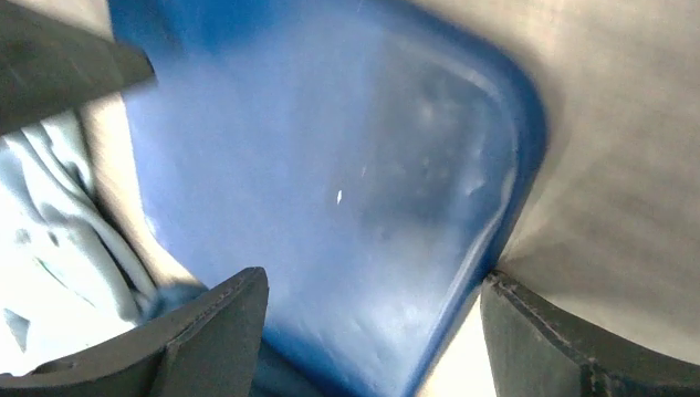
How far away from the viewer does pixel (416,304) sit?
A. 0.281 m
B. 0.049 m
C. 0.088 m
D. 0.157 m
Answer: D
quick q: pixel (192,56) under 0.12 m from the cam?
A. No
B. Yes
Answer: A
Could you check if pixel (136,72) is closer to the camera than 0.3 m?
A. No
B. Yes
Answer: B
Which is the more distant of pixel (74,389) and pixel (63,12)?
A. pixel (74,389)
B. pixel (63,12)
Answer: B
If I drew a straight line from pixel (192,56) to pixel (416,304), how long would it be?
A. 0.122 m
B. 0.259 m
Answer: A
which one is more distant pixel (97,384) or pixel (521,60)
A. pixel (97,384)
B. pixel (521,60)
Answer: B
